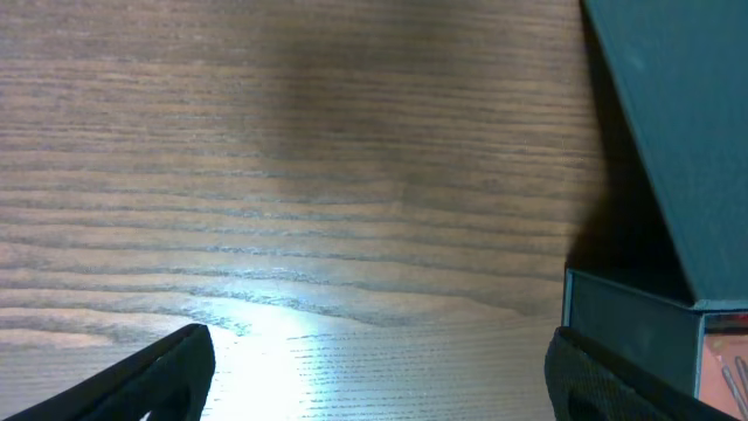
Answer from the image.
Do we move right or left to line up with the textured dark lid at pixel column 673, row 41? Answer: Confirmed: right.
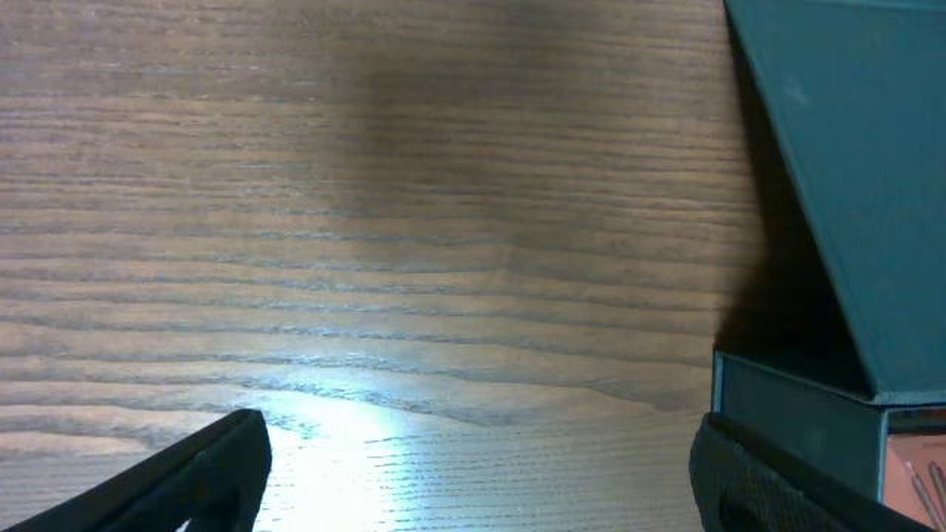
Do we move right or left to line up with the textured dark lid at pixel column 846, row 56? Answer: Confirmed: right.
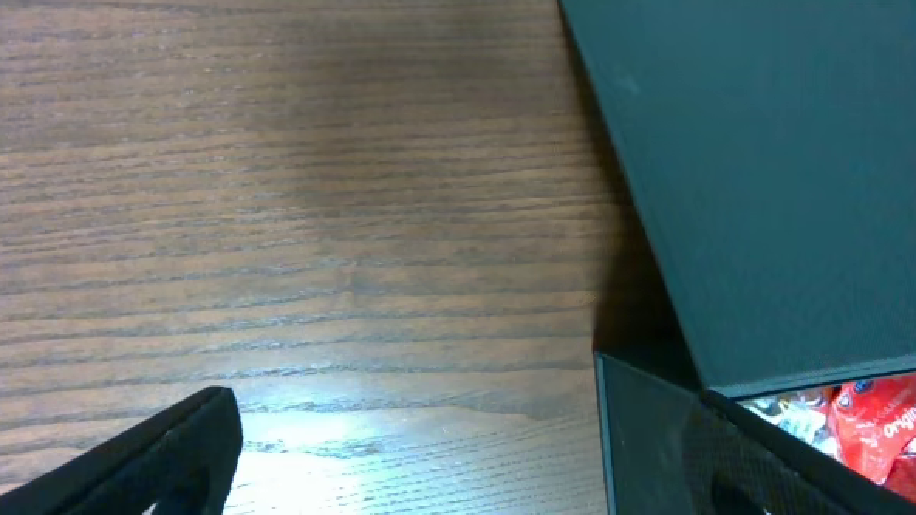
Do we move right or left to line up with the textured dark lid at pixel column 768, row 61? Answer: Confirmed: right.
